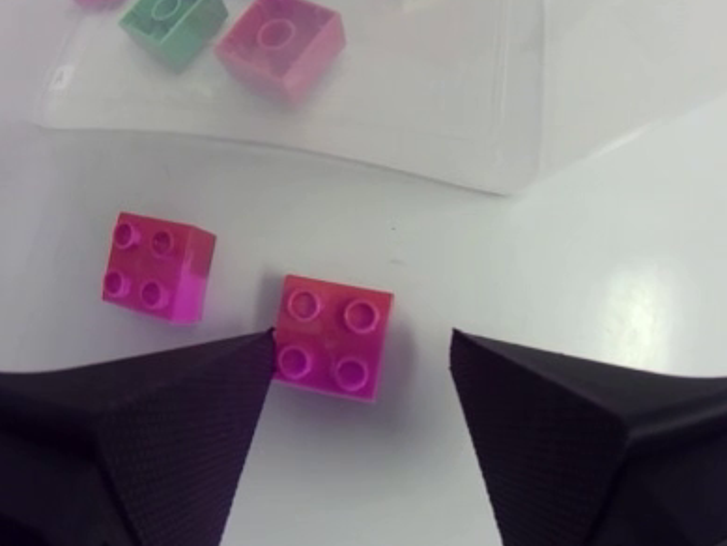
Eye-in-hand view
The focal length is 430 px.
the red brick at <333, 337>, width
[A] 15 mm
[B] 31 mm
B
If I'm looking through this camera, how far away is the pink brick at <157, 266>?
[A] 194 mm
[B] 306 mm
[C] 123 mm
C
